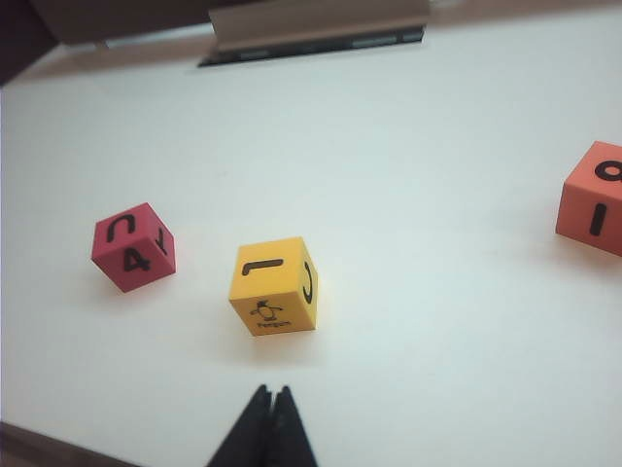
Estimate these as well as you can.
**To slide the yellow block at (274, 286) until it touches the pink-red block at (134, 246), which way, right or left, must the yellow block at (274, 286) be pushed as seen in the image?**
left

**In a horizontally flipped copy of this photo, is the pink-red block at (134, 246) to the left or right of the yellow block at (274, 286)?**
right

